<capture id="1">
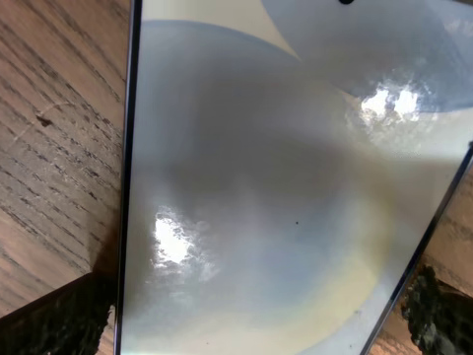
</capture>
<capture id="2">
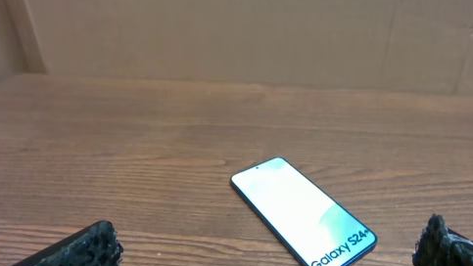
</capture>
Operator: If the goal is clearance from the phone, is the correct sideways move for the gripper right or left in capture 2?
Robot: left
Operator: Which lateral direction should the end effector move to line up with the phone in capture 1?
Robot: right
